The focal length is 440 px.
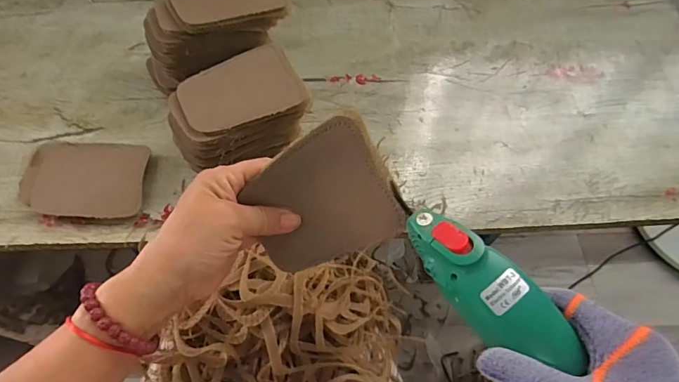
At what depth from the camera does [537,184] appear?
0.52 metres

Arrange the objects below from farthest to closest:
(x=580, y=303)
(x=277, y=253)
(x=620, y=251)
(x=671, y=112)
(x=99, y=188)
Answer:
(x=620, y=251), (x=671, y=112), (x=99, y=188), (x=277, y=253), (x=580, y=303)

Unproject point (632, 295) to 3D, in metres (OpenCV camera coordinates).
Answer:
(0.670, 0.241, 1.037)

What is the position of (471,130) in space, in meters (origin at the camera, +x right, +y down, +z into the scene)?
(0.161, -0.074, 0.551)

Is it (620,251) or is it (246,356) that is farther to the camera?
(620,251)

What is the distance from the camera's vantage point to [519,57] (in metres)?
0.62

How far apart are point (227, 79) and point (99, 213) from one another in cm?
19.3

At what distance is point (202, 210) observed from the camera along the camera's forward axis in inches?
11.09

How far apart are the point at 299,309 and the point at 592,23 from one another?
60.0 cm

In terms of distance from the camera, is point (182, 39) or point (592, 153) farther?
point (592, 153)

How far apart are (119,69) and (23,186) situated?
193mm

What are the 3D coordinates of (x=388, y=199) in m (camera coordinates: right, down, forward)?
(0.031, 0.005, 0.290)

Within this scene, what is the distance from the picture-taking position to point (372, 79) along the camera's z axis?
0.58m

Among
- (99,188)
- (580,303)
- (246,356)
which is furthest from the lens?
(99,188)

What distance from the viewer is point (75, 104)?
53.7cm

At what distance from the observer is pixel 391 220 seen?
11.54 inches

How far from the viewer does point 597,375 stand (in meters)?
0.23

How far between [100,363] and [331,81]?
1.390 ft

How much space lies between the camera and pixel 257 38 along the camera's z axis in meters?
0.52

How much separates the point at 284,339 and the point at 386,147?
254mm

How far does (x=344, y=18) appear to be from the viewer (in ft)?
2.09

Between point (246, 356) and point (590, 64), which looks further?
point (590, 64)

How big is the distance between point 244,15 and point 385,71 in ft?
0.66
